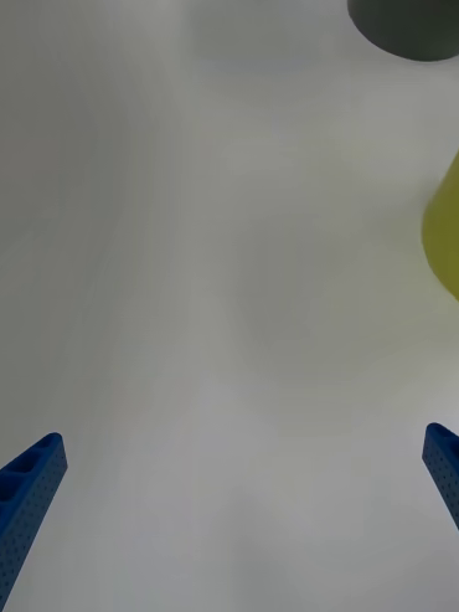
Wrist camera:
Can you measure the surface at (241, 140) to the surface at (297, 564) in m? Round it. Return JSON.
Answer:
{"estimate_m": 0.37}
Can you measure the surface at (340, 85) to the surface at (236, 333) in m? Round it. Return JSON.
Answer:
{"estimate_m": 0.30}
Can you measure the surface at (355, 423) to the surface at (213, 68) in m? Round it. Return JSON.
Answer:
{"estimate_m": 0.38}
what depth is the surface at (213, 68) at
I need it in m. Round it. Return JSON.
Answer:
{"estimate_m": 0.50}
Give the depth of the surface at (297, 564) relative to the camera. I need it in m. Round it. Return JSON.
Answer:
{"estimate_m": 0.33}
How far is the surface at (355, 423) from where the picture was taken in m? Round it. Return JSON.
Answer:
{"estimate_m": 0.37}
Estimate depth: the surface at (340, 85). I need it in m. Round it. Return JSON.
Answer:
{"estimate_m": 0.51}
